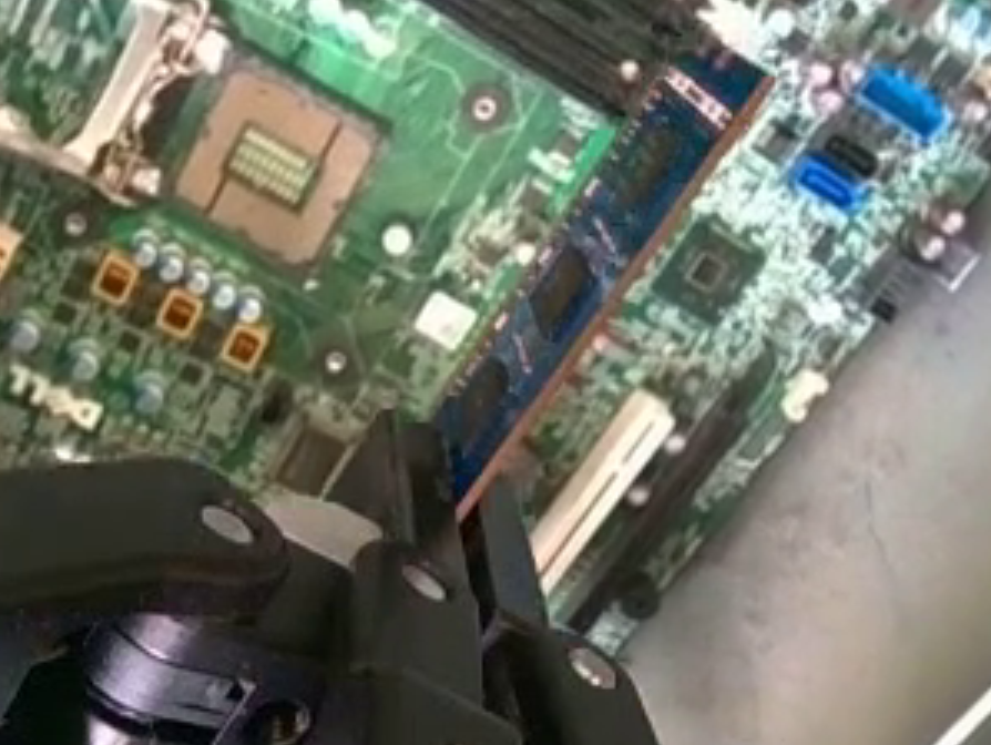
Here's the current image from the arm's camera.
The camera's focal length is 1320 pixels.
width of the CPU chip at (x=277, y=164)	1.6 inches
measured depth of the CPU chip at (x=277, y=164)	12.8 inches
